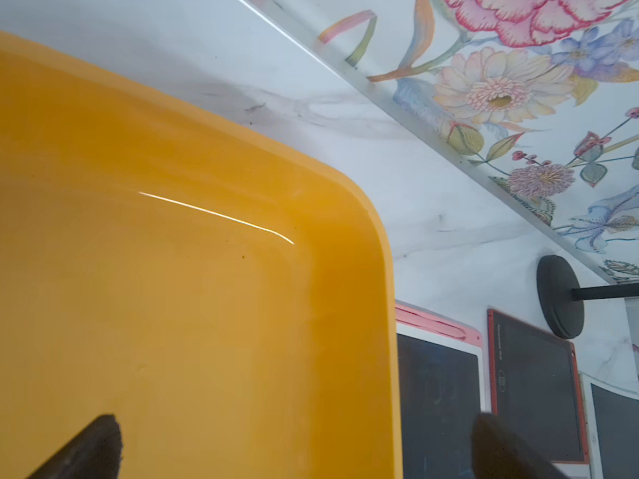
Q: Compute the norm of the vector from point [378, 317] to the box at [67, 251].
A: 17.2 cm.
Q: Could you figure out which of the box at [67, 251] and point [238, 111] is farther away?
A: Point [238, 111].
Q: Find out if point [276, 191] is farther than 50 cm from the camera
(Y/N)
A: N.
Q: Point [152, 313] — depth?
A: 19.7 cm.
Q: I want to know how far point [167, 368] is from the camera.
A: 19.6 cm.
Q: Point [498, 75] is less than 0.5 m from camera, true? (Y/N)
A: Y.
